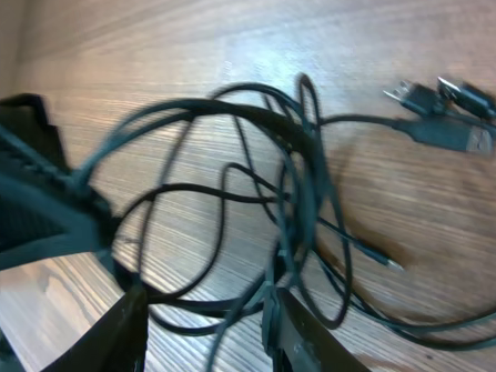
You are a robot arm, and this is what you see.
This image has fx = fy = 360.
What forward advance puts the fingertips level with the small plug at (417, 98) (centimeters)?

roughly 13.2 centimeters

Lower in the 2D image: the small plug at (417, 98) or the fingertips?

the fingertips

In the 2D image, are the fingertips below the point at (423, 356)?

no

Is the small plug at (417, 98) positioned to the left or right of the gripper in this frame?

right

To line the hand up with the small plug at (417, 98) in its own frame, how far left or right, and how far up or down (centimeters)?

right: 11.7 centimeters and up: 2.4 centimeters

